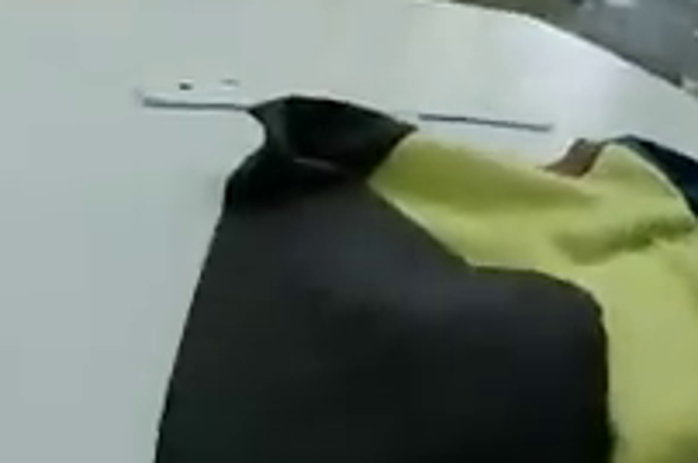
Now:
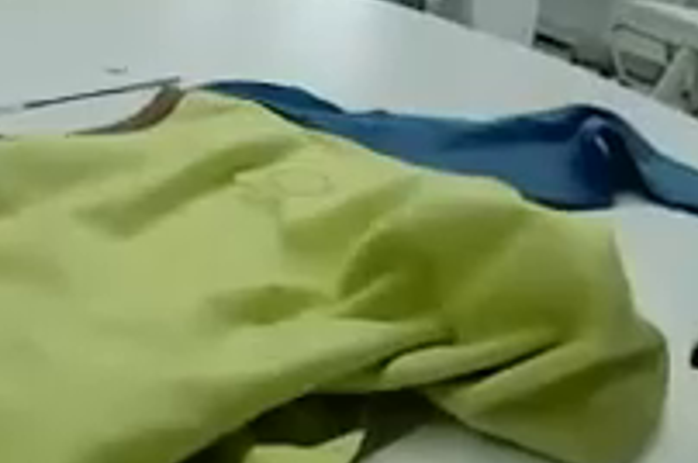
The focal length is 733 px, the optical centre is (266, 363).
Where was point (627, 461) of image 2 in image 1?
out of view
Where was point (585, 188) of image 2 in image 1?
out of view
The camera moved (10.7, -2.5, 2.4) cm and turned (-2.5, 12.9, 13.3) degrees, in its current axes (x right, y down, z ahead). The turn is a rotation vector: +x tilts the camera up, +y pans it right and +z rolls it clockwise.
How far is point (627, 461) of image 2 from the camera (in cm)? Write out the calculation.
Same point in image 1: out of view, so can't triangulate
Depth by eye ≈ 19.9 cm
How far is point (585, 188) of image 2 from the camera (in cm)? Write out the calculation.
Same point in image 1: out of view, so can't triangulate
Depth by eye ≈ 37.4 cm
